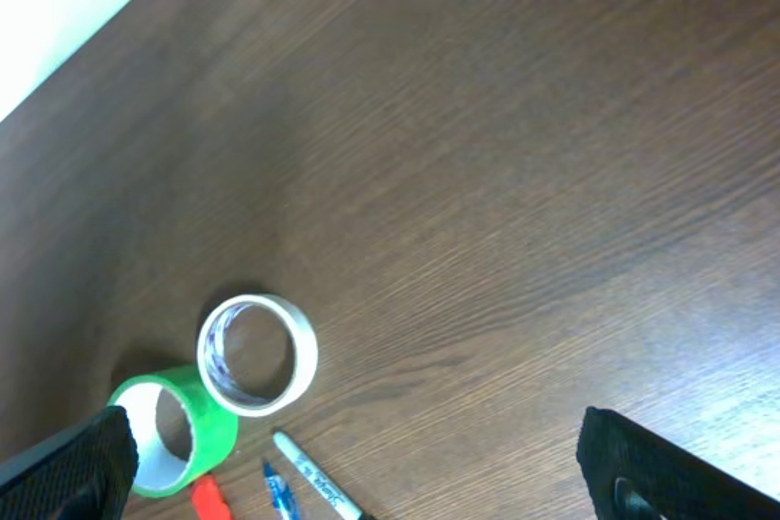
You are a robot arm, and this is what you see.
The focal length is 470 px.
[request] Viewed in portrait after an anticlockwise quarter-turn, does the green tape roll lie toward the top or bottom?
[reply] bottom
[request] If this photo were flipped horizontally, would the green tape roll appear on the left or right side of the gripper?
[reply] right
